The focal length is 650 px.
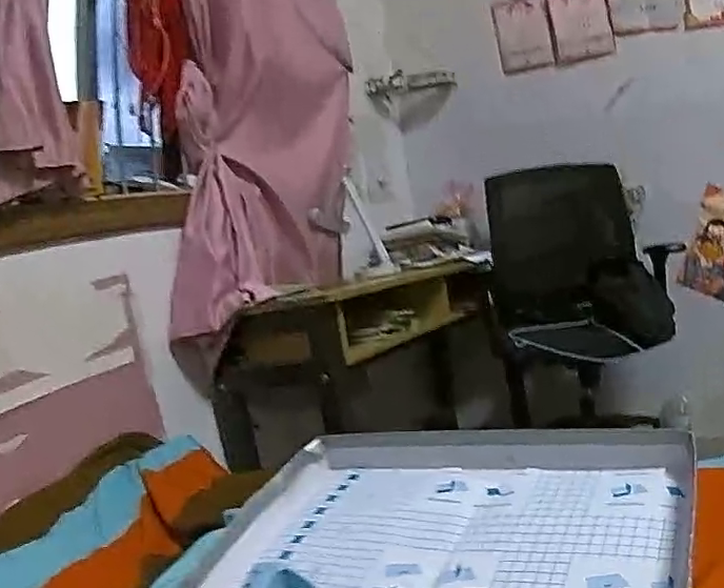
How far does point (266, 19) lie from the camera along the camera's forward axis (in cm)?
164.7

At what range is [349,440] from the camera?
59.0 cm

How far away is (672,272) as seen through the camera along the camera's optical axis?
195.7 centimetres

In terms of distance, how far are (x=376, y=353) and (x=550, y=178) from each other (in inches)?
38.14

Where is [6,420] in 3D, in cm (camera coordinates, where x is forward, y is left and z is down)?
(101.4, 64.2, 18.2)

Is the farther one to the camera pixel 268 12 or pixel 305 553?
pixel 268 12

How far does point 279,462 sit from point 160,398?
32.7cm

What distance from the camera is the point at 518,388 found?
221.9 centimetres

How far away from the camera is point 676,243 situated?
177.2cm

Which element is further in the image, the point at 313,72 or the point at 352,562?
the point at 313,72

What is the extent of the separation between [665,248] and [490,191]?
0.59 m

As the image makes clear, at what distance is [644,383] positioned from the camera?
2.04 metres

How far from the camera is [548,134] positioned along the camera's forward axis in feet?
6.99

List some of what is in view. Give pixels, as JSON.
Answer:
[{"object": "grey tray", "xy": [672, 560]}]

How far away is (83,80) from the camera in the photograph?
135.5 centimetres

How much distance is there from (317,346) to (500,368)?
118.9 cm

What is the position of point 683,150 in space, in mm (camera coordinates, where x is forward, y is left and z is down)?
(1897, -1008, -508)

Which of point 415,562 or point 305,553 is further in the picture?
point 305,553
